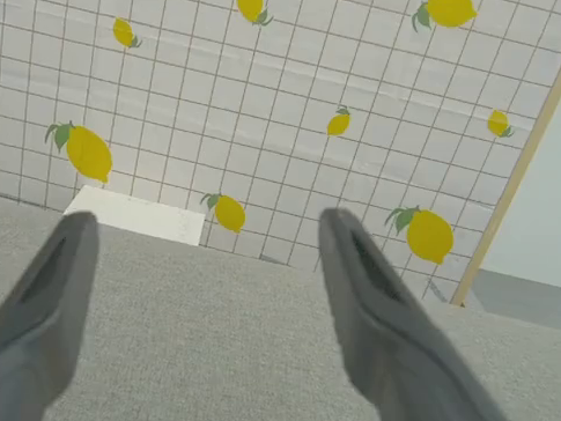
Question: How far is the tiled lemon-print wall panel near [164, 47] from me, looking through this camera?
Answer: 860 mm

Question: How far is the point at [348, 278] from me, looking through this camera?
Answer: 92 mm

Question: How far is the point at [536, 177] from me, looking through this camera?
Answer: 1170 mm

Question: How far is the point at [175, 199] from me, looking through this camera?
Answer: 977 mm

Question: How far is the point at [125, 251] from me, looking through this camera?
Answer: 418 mm

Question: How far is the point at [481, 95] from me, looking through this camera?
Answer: 918 mm

